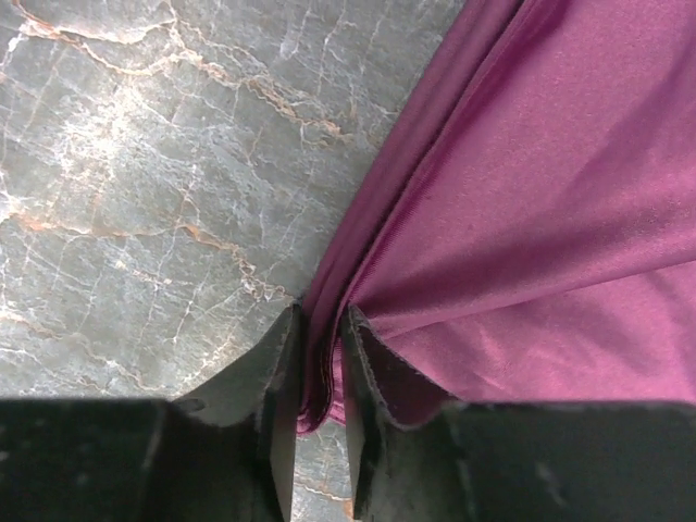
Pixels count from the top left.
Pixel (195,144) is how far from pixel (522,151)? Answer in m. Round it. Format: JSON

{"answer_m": 0.10}

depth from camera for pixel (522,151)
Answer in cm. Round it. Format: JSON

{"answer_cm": 14}

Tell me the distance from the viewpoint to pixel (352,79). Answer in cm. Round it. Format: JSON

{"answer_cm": 13}

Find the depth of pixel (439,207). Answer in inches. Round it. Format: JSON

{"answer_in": 6}

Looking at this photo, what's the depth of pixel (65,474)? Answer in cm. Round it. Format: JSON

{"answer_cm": 3}

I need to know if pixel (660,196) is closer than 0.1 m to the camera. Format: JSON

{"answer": false}

